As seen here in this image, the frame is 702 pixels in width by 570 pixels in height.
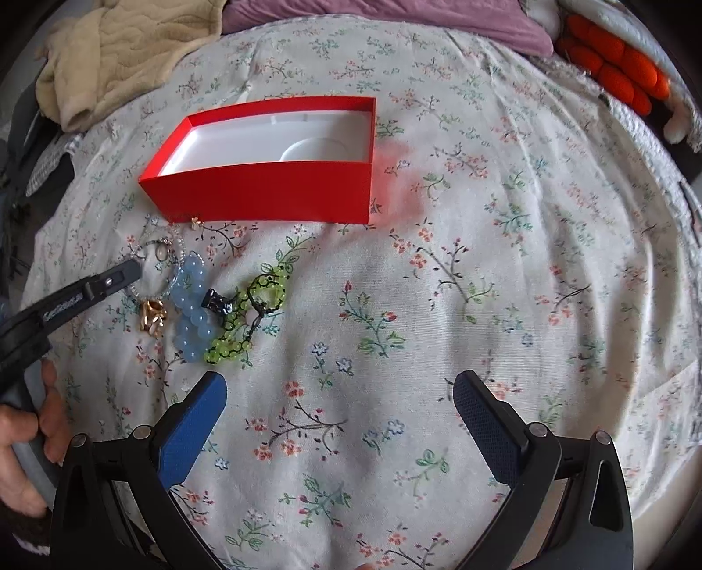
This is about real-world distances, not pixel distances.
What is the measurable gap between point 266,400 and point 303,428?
0.092 ft

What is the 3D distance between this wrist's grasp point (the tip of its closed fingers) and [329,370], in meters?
0.031

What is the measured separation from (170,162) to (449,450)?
302mm

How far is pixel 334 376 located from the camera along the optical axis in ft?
0.511

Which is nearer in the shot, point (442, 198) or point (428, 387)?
point (428, 387)

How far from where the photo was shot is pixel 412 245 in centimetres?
17.7

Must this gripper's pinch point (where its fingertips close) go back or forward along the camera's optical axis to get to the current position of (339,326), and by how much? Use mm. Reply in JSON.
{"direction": "forward", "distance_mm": 38}

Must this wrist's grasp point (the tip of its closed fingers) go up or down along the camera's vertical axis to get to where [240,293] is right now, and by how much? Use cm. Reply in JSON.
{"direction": "up", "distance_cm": 3.8}

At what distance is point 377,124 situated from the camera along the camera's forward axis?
234 mm

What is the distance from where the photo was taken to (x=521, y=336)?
152 mm

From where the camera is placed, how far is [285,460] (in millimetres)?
136

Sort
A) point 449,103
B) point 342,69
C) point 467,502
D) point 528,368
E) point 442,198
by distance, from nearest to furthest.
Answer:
point 467,502 → point 528,368 → point 442,198 → point 449,103 → point 342,69

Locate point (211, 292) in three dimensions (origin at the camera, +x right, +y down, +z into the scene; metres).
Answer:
(-0.090, -0.003, 0.169)

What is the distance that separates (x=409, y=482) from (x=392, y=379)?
0.213 feet

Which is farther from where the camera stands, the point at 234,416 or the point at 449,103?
the point at 449,103

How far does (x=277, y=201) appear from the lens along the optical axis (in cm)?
17.6

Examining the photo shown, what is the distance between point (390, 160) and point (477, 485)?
0.255 meters

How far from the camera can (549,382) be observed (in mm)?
138

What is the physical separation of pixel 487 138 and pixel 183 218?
0.309 metres

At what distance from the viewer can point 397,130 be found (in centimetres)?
22.5

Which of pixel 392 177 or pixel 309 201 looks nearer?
pixel 309 201

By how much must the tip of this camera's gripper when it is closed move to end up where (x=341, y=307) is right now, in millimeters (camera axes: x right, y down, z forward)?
(-3, -30, 42)

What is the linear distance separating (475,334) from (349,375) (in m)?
0.084

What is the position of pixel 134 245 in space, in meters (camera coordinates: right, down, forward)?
(-0.197, -0.048, 0.196)

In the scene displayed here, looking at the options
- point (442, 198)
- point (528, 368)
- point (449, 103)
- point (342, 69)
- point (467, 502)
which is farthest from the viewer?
point (342, 69)

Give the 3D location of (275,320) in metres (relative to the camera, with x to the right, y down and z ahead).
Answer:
(-0.045, 0.016, 0.172)

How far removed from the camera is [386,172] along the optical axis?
207 mm
